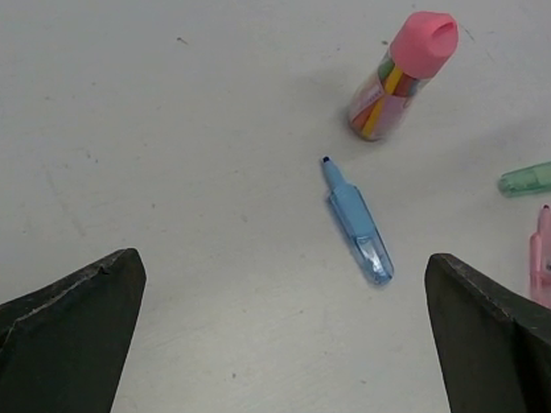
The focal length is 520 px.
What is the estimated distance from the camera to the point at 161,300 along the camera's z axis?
367 millimetres

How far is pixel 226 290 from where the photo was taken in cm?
38.1

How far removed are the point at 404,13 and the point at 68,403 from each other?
1.775ft

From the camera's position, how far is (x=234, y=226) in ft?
1.322

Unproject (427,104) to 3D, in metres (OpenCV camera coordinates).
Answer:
(0.150, -0.100, 0.504)

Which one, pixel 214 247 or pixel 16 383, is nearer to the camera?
pixel 16 383

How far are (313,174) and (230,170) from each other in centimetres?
7.1

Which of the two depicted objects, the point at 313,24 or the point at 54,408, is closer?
the point at 54,408

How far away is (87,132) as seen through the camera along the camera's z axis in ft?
1.337

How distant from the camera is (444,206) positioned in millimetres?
458

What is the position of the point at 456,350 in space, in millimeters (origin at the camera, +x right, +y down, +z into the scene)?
(42, 33, 118)

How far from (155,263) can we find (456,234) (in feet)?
0.838

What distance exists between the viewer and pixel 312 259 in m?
0.406

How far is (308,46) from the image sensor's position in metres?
0.498

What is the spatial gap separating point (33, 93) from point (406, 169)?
12.44 inches

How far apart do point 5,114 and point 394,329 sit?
0.338 meters

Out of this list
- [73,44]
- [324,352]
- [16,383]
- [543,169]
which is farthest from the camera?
[543,169]

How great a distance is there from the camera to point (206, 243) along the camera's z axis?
392 mm

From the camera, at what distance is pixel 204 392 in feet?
1.142

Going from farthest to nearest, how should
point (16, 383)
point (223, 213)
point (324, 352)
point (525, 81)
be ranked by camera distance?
point (525, 81) > point (223, 213) > point (324, 352) > point (16, 383)

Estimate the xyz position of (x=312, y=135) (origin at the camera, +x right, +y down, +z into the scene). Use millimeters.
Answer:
(33, -63, 456)

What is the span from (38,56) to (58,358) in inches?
15.21
